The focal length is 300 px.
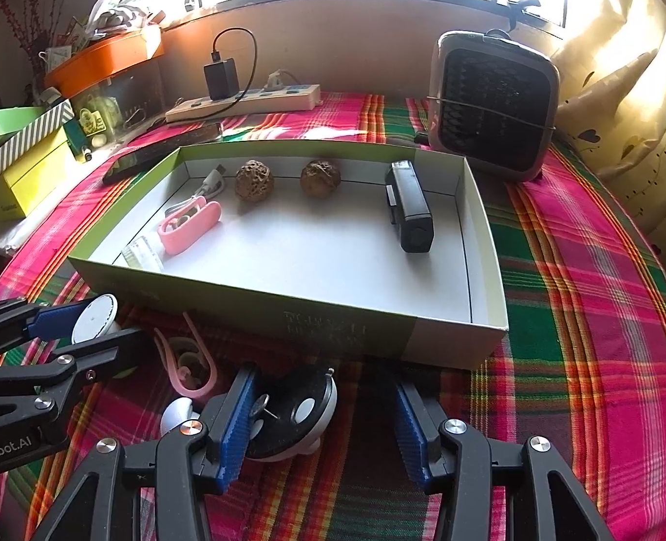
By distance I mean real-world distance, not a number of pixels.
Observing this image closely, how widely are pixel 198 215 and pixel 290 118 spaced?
0.24m

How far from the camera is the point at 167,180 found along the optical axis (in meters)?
0.22

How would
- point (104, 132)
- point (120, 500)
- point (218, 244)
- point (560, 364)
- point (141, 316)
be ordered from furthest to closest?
point (104, 132), point (218, 244), point (141, 316), point (560, 364), point (120, 500)

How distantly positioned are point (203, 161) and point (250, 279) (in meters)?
0.14

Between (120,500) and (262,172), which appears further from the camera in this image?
(262,172)

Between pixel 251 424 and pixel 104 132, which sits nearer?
pixel 251 424

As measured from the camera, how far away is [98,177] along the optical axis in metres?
0.30

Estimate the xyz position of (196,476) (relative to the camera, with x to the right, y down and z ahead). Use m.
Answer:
(-0.034, 0.051, 0.056)

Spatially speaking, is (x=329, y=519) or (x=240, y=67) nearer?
(x=329, y=519)

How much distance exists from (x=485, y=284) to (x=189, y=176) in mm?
257

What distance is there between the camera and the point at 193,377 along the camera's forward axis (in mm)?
116

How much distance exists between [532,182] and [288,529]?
33.5 centimetres

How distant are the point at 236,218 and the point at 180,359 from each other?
0.11m

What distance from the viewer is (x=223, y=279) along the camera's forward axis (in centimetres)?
16.4

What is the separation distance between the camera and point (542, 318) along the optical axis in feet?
0.46

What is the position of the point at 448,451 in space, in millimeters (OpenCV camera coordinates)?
(33, 49, 68)

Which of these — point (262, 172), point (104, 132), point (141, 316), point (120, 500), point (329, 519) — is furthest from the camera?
point (104, 132)

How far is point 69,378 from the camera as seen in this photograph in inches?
2.90

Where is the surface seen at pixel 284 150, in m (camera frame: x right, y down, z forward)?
(-0.037, -0.094, 0.219)

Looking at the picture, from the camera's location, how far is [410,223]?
159mm

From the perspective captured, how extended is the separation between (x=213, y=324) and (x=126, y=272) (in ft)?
0.17

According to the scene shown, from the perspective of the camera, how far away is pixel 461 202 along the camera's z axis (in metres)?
0.19

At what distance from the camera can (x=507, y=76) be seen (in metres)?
0.17
